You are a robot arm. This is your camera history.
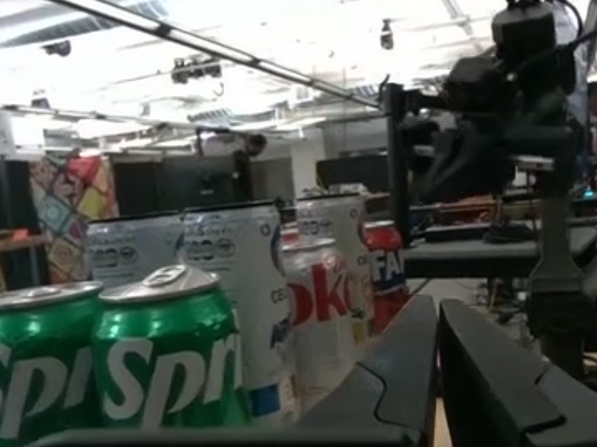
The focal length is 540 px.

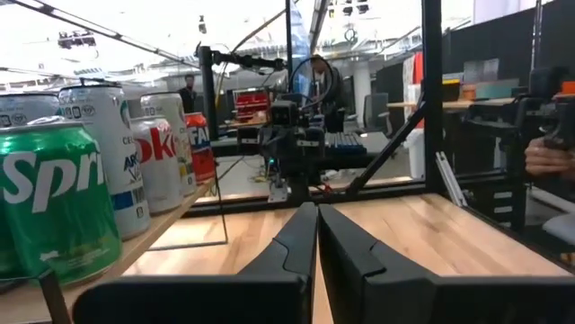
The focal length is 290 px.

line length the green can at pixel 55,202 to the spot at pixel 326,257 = 206 mm.
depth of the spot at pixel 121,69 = 4596 mm.
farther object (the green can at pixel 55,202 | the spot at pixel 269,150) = The spot at pixel 269,150.
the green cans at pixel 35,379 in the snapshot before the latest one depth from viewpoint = 257 mm.
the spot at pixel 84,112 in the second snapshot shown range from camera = 267 mm.
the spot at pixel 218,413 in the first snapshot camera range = 242 mm.
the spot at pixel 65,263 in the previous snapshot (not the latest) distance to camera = 5556 mm.
